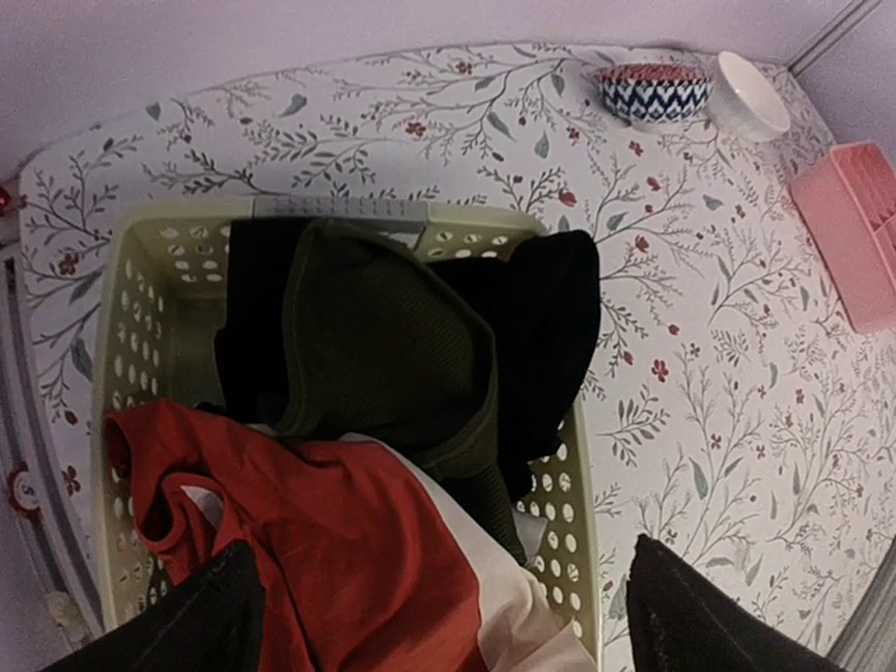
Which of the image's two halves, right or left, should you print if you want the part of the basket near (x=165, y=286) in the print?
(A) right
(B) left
(B) left
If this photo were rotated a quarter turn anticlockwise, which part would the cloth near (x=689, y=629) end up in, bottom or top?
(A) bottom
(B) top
(B) top
